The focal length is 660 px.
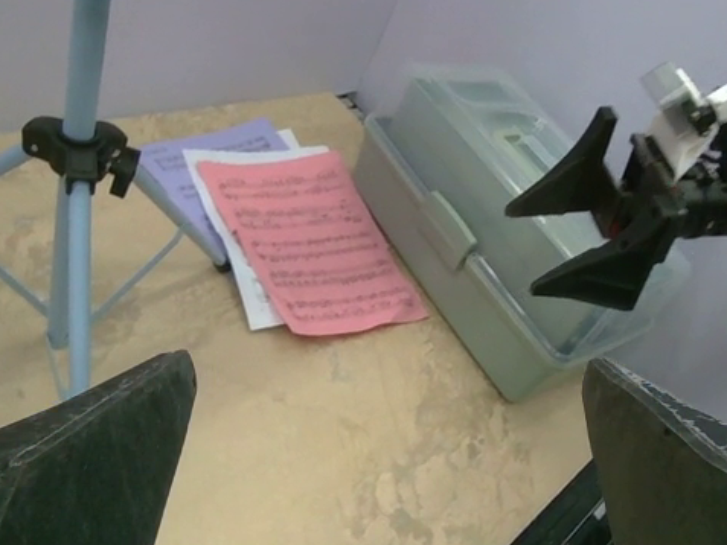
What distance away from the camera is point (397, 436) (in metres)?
0.70

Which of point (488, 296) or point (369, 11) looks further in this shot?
point (369, 11)

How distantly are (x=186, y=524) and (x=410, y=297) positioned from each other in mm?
390

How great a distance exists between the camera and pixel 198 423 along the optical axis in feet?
2.08

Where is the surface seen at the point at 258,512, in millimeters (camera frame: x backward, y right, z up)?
(-600, -92, -214)

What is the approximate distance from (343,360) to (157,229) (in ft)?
0.86

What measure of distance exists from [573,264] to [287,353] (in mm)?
350

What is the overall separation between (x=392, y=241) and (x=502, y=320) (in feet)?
0.71

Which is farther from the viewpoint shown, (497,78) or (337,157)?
(337,157)

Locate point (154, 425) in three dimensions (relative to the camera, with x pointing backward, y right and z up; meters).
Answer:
(-0.128, -0.039, -0.029)

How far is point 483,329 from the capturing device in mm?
777

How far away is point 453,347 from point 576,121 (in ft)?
1.17

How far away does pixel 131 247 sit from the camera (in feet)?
2.45

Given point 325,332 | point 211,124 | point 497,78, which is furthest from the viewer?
point 211,124

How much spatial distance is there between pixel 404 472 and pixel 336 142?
54.1cm

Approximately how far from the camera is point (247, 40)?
0.92 m

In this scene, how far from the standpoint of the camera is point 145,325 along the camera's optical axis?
688 mm

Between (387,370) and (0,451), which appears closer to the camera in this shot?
(0,451)

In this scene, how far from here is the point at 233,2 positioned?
2.823ft

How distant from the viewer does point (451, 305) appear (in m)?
0.82

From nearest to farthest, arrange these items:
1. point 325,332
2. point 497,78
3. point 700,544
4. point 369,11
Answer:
point 700,544
point 325,332
point 497,78
point 369,11

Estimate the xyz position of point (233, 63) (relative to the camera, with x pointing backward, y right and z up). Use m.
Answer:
(-0.939, -0.181, 0.296)

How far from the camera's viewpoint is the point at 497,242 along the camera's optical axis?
74.3 centimetres
